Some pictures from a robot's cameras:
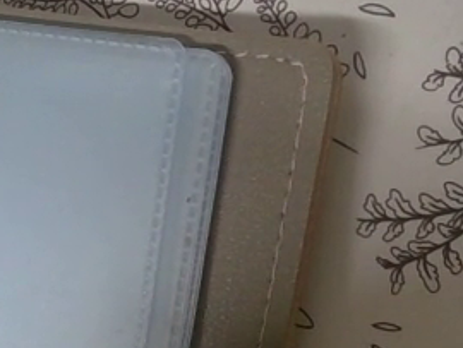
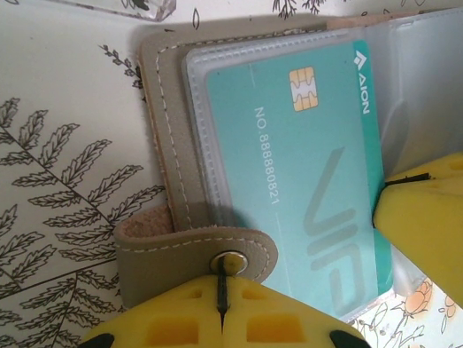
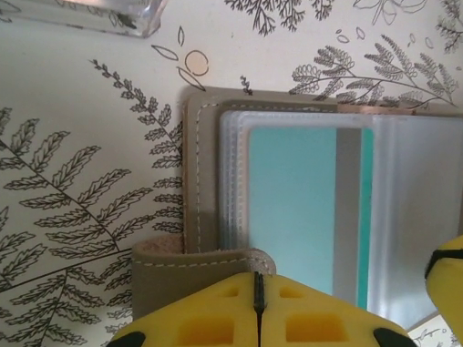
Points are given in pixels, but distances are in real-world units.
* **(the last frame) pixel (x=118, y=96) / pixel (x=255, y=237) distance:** 2 inches.
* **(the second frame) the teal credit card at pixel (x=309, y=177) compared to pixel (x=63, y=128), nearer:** Pixel (x=63, y=128).
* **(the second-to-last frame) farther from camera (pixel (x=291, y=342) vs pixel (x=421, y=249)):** Pixel (x=421, y=249).
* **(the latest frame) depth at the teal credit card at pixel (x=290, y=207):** 5 inches.
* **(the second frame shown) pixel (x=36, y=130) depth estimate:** 3 inches.
